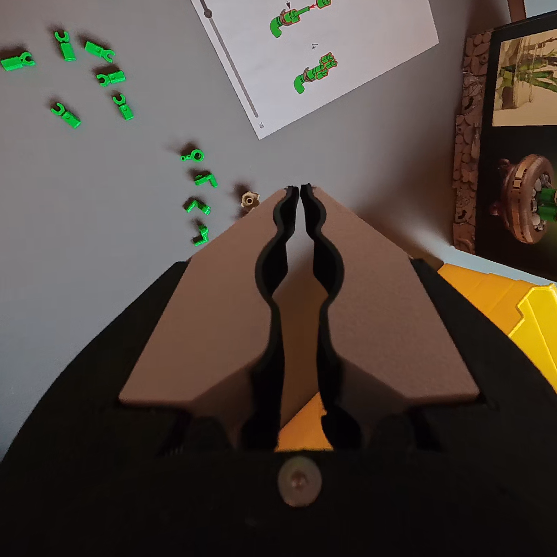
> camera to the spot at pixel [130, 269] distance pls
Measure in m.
0.251 m.
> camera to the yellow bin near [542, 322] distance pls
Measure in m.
0.303 m.
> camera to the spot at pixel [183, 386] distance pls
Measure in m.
0.072 m.
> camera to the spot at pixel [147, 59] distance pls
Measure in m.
0.209 m.
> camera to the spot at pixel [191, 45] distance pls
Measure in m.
0.213 m.
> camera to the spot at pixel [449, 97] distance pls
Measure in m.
0.292 m.
